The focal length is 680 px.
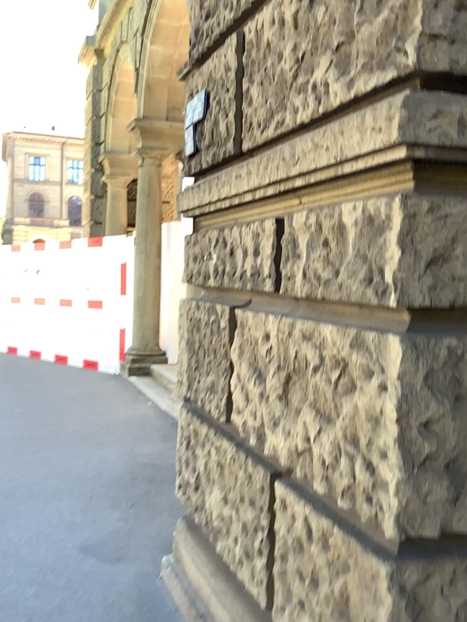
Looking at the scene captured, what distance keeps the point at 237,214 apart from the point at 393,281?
41.0 inches

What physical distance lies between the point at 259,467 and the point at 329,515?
1.61ft

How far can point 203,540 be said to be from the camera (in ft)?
9.59

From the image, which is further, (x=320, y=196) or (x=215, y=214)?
(x=215, y=214)

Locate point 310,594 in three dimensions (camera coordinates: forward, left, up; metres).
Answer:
(1.85, -0.21, -0.77)

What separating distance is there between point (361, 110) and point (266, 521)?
1.29m

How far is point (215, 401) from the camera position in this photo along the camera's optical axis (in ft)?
8.79

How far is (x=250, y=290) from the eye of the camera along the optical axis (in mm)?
2340

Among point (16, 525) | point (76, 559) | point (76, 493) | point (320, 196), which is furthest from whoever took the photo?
point (76, 493)

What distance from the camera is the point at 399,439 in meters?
1.47

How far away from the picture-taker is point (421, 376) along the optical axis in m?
1.48

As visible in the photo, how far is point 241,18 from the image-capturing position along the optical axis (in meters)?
2.45

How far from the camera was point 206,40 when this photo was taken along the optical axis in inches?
113

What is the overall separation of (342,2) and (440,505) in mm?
1264

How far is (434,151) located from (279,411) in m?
0.94

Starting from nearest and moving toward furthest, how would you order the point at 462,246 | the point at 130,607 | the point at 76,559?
1. the point at 462,246
2. the point at 130,607
3. the point at 76,559

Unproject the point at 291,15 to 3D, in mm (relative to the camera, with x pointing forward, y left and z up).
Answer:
(2036, -176, 894)

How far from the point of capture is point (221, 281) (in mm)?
2595

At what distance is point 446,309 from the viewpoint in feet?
4.99

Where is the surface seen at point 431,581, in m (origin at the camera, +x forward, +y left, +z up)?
(1.55, -0.45, -0.62)

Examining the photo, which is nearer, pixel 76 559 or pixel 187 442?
pixel 187 442

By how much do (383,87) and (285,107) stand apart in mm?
565

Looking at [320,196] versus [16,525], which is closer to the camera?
[320,196]
